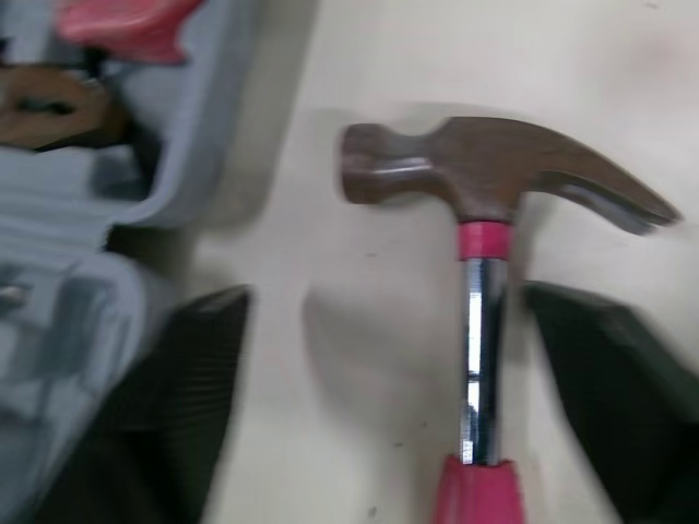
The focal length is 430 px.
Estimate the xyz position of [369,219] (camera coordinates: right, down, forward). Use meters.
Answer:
(0.005, -0.011, 0.110)

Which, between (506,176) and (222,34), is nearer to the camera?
(506,176)

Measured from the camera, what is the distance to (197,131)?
114 millimetres

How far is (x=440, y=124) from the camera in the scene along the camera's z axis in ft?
0.33

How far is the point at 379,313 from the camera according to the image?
10.7 cm

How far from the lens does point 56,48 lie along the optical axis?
13.0 centimetres

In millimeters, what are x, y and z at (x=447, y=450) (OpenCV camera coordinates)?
(23, 45, 101)

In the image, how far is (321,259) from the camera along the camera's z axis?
0.363 ft

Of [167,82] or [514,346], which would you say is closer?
[514,346]

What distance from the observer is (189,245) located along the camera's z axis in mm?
119

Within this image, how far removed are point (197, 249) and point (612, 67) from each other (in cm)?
11.4

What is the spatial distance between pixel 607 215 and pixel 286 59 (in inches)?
3.65

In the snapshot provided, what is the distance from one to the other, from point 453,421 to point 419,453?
1.1 centimetres

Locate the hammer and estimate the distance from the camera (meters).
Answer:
(480, 198), 0.095 meters

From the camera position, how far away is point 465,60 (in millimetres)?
110

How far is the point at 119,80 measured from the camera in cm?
13.0

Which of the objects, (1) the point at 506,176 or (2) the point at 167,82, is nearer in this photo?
(1) the point at 506,176

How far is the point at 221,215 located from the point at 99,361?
0.05 m
